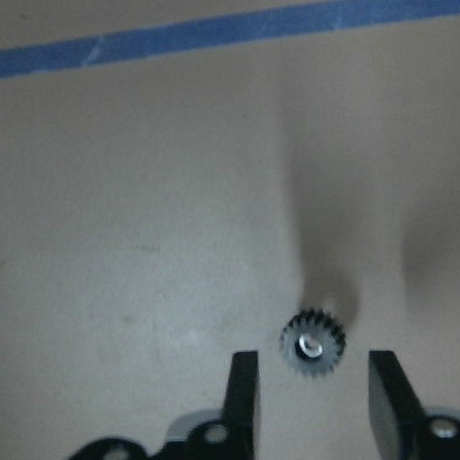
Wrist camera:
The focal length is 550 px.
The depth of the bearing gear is 20 cm.
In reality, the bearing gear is 2 cm wide.
